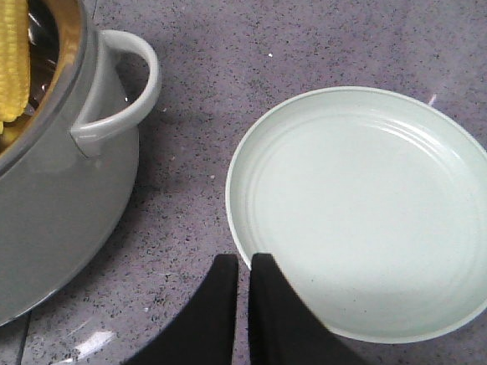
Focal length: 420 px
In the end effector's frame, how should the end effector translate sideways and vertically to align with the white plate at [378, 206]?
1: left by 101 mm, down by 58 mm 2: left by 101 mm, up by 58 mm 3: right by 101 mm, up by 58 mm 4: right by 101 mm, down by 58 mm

4

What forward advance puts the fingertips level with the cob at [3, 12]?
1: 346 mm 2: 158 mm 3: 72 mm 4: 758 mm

2

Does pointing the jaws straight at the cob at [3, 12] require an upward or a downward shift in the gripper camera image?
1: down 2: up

2

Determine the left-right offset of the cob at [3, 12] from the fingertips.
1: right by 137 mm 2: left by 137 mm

2

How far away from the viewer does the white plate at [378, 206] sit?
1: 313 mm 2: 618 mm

1

